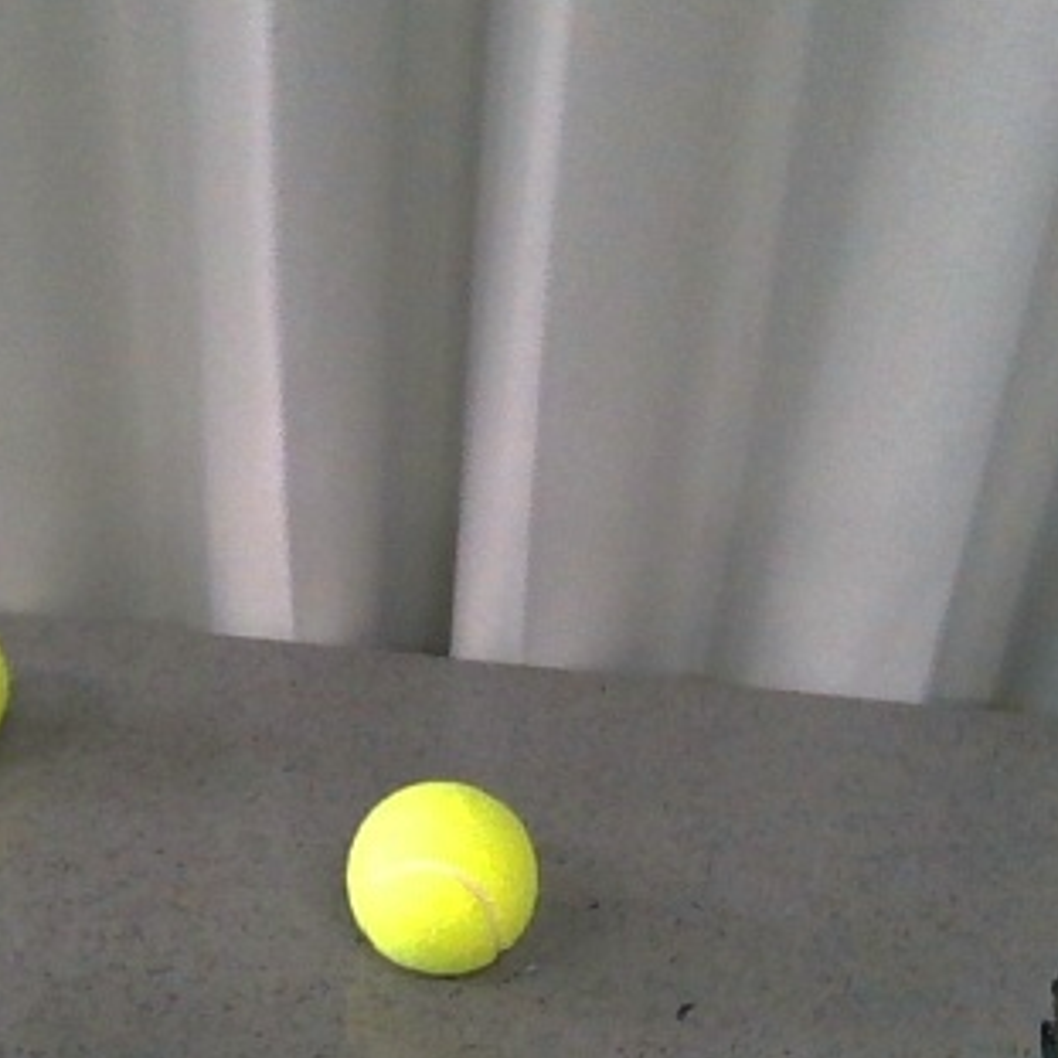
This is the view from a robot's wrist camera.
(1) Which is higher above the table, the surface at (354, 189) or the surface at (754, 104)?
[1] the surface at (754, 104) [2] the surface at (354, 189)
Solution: 1
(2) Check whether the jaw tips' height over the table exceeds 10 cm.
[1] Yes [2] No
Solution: 1
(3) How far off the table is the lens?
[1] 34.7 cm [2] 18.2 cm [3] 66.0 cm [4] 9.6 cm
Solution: 1
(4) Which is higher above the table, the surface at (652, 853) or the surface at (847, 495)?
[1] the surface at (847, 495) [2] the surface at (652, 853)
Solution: 1
